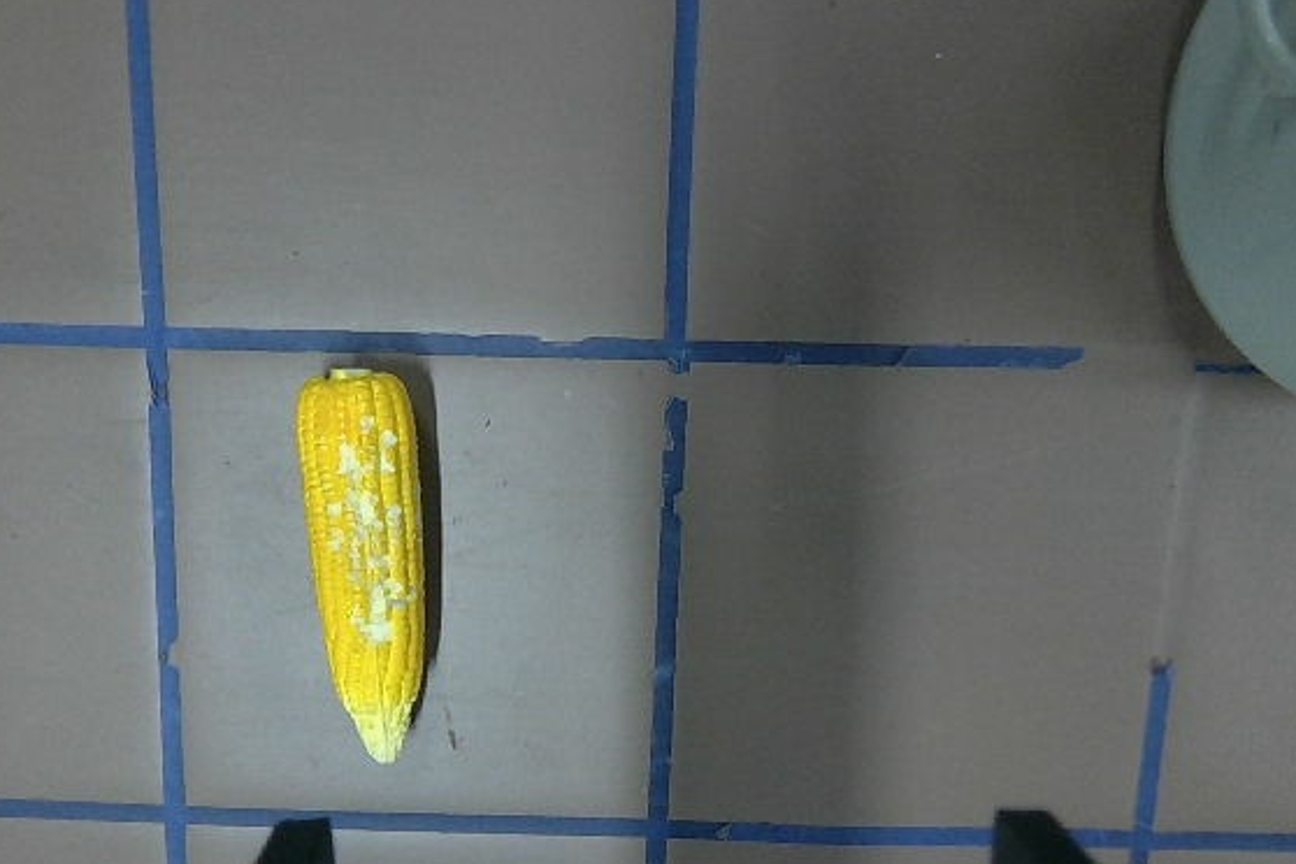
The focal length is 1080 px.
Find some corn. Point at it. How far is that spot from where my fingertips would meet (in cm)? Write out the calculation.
Where the fingertips would meet: at (654, 841), depth: about 16.0 cm
Corn: at (356, 421), depth: about 45.3 cm
Forward = object depth - fingertip depth = 45.3 - 16.0 = 29.3 cm
Right of the fingertips: about -10.2 cm
Down from the fingertips: about -7.2 cm
Distance = sqrt(forward^2 + right^2 + down^2) = sqrt(29.3^2 + (-10.2)^2 + (-7.2)^2) = 31.8 cm
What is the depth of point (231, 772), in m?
0.53
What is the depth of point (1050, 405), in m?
0.49
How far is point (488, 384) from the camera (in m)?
0.49
